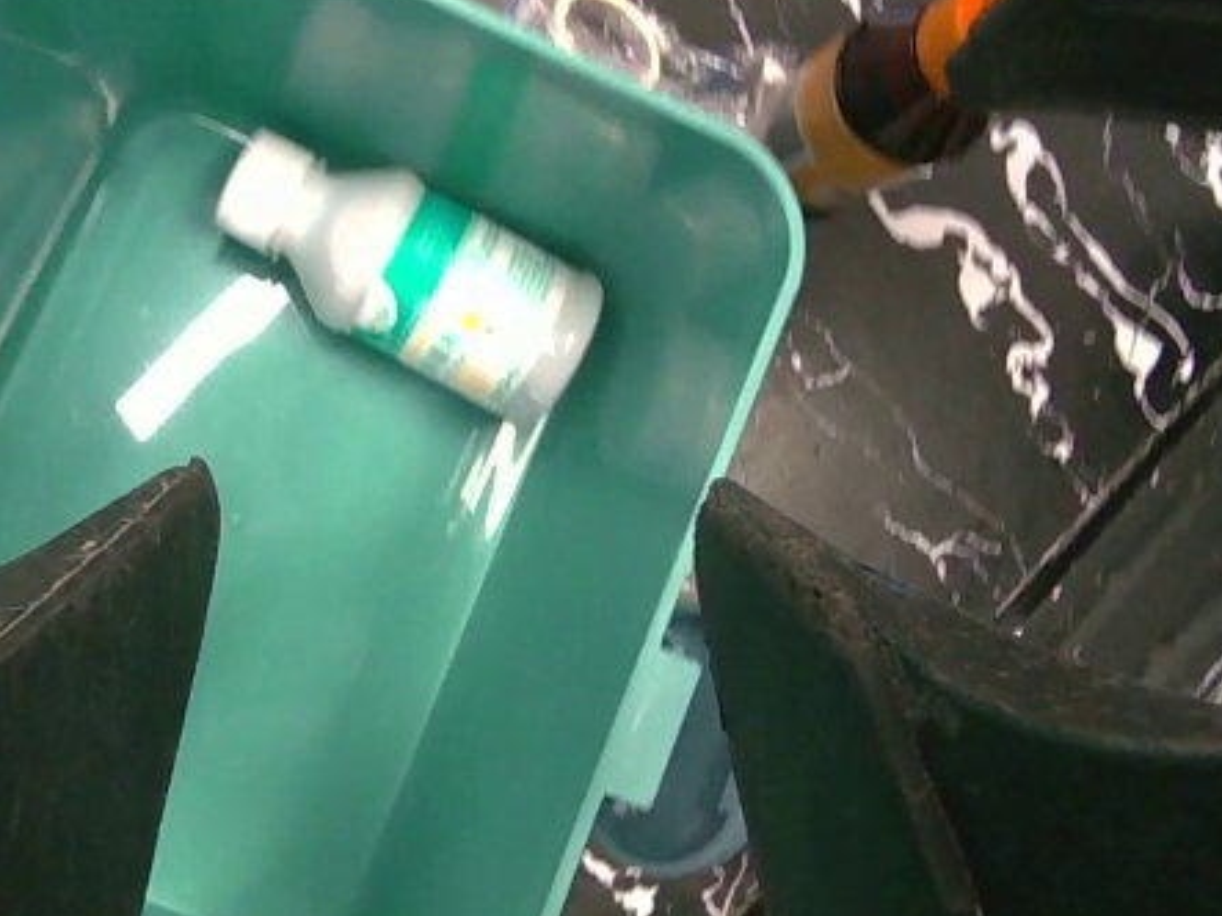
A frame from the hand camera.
Q: Shove the orange cap at column 933, row 26 toward the bottle at column 406, row 271: does it go left or right in this picture?
A: left
Q: Between the claim that the bottle at column 406, row 271 is further left than the orange cap at column 933, row 26 and the claim that the orange cap at column 933, row 26 is further left than the bottle at column 406, row 271, which is correct, the first claim or the second claim?
A: the first claim
